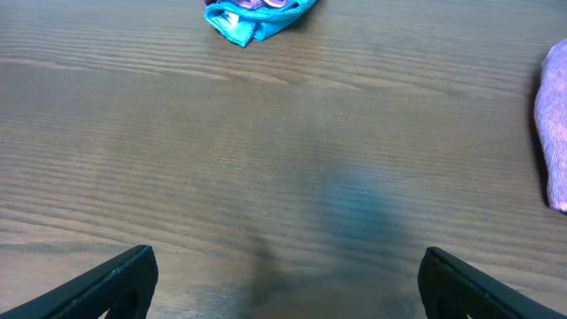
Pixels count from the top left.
Estimate the distance from the fingertips to the purple terry cloth at (550,115). Use mm. Digits only.
Answer: 281
